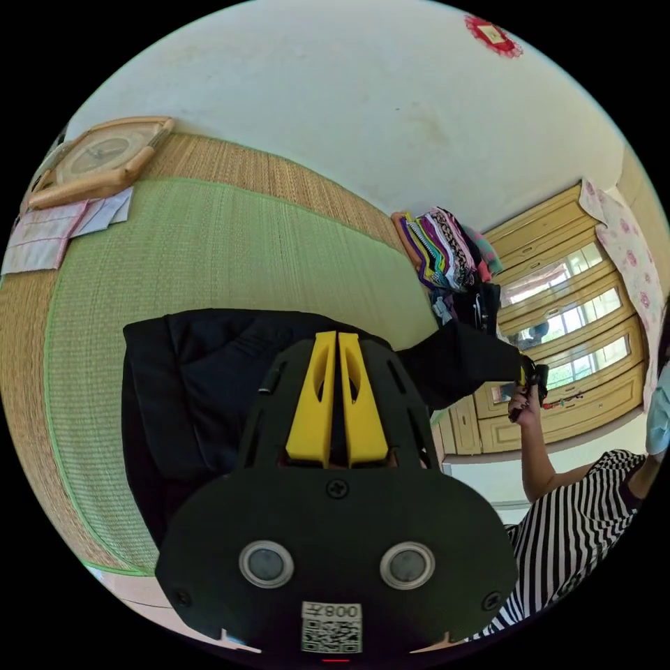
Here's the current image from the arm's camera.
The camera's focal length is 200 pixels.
Input: Find the distance between the point at (477, 457) and the point at (458, 280). Give it in centimetres. A rough figure will do.
Output: 191 cm
Input: Distance from the point at (254, 508) to the point at (507, 280) in centimetres? A rough figure will do.
Output: 210 cm
Input: Report the depth value at the point at (507, 280). Give it in centimetres. A rough figure will do.
Output: 132 cm
Input: whats closer to the camera the point at (477, 457) or the point at (493, 290)
Output: The point at (493, 290)
Input: Could you work out the distance between the point at (493, 290) and the point at (477, 212) in centimetres? A rough figure will do.
Output: 89 cm
Input: Determine whether the point at (254, 508) is located at a distance greater than 8 cm from the camera. Answer yes or no.
Output: No
